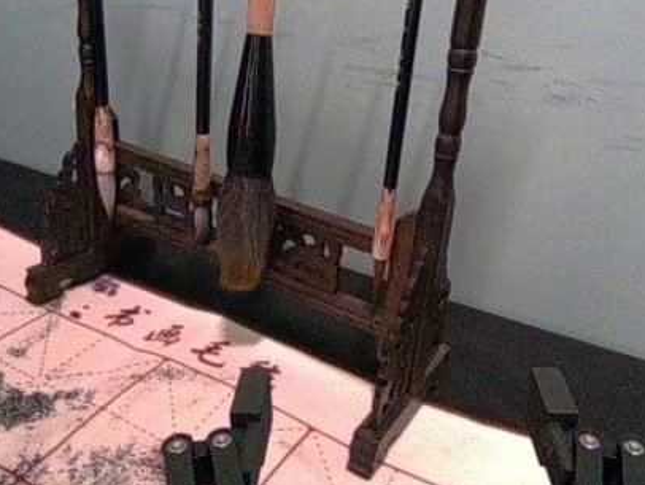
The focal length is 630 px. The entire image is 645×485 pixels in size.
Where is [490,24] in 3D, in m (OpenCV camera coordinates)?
(0.108, -0.140, 0.387)

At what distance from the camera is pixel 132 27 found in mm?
519

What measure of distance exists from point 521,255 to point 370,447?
0.187 m

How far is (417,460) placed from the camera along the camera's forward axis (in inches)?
12.91

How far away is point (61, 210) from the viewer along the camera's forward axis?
42.4cm

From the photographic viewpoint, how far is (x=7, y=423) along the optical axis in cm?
33.9

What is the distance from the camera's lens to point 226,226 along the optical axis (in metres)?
0.337

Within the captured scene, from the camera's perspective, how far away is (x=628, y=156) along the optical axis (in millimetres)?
376

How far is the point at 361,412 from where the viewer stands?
1.169 ft

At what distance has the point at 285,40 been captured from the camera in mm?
458

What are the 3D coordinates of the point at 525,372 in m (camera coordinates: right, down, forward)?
(0.128, 0.082, 0.393)

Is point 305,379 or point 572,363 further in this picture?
point 572,363

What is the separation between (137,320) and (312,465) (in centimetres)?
16.4

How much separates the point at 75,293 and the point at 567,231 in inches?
13.31

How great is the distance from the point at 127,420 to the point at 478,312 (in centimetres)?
24.5

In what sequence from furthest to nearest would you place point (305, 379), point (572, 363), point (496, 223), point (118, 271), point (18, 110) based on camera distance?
point (18, 110), point (118, 271), point (496, 223), point (572, 363), point (305, 379)

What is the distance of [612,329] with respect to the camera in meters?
0.417

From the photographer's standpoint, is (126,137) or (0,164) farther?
(0,164)

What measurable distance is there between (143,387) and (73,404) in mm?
36

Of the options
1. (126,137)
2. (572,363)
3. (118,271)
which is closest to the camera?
(572,363)

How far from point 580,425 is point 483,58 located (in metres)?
0.233

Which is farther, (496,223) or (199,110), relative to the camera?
(496,223)

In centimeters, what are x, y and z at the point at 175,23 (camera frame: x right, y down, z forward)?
(-11.8, -17.6, 49.8)
